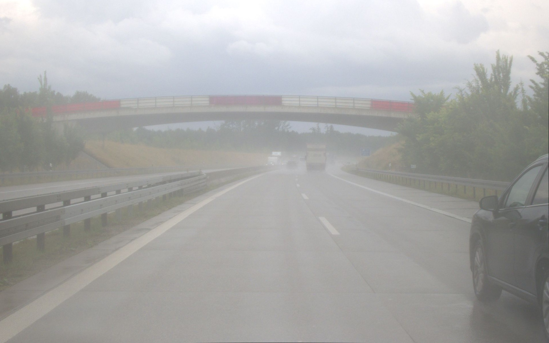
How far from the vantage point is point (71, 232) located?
20.7m

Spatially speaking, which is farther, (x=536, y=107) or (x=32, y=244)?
(x=536, y=107)

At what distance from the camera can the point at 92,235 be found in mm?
19011

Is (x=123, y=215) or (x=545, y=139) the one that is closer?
(x=123, y=215)

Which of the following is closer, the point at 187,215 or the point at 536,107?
the point at 187,215

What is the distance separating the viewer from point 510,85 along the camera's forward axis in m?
51.3

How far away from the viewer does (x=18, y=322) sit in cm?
890

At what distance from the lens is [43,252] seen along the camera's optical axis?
50.3ft

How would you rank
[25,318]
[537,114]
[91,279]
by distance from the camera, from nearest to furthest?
1. [25,318]
2. [91,279]
3. [537,114]

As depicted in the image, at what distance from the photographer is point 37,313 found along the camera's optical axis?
9.54m

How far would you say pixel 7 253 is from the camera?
1615 centimetres

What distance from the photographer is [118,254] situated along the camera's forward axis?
15.2 metres

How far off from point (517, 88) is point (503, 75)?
38.1 inches

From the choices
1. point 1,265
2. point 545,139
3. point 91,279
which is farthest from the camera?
point 545,139

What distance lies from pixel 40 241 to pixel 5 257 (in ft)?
11.7

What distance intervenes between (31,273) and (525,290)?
21.9 feet

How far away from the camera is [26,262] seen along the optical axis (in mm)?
14337

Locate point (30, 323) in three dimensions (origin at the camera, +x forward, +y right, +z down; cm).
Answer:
(901, -223, 142)

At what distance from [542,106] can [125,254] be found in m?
28.7

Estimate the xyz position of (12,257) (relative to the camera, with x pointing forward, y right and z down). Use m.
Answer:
(14.80, -3.93, 1.34)

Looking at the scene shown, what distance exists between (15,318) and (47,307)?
2.20ft

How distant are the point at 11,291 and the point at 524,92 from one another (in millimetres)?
43179

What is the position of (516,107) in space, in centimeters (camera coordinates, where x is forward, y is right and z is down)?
(4855, 1206, -295)
